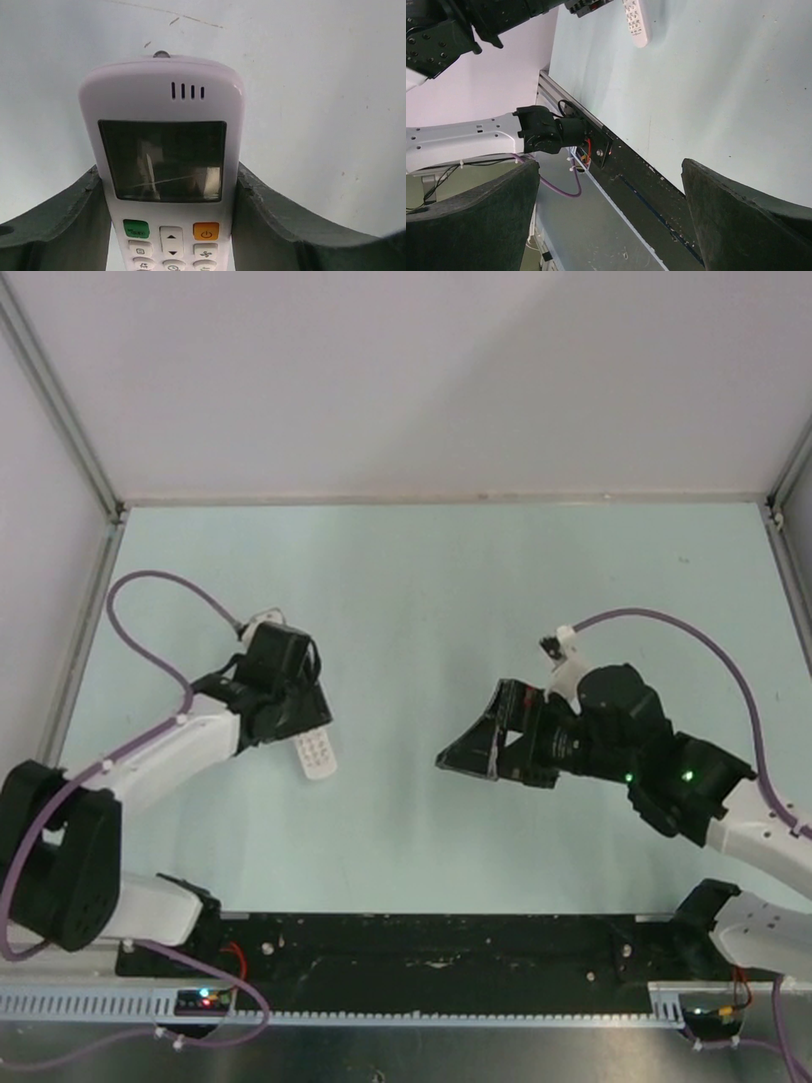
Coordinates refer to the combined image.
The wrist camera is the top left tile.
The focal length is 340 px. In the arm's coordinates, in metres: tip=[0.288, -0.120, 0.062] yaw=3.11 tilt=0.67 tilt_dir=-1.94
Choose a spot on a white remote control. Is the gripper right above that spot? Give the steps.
White remote control: pixel (163, 151)
Spot straight below the gripper: (173, 170)
Gap right in the image ≈ -0.013 m
Gap up in the image ≈ 0.022 m
Image right, in the arm's axes = (cos(yaw), sin(yaw)) = (cos(3.11), sin(3.11)) = (-1.000, 0.032)
Image up, in the arm's axes = (-sin(yaw), cos(yaw)) = (-0.032, -1.000)
Move = gap right × image right + gap up × image up = -0.013 × (-1.000, 0.032) + 0.022 × (-0.032, -1.000) = (0.012, -0.022) m
New position = tip + move = (0.288, -0.120) + (0.012, -0.022) = (0.300, -0.142) m
Length of the move = √(0.012² + (-0.022)²) = 0.025 m
Lined up (within 0.02 m)? 0.025 ≥ 0.02, so no
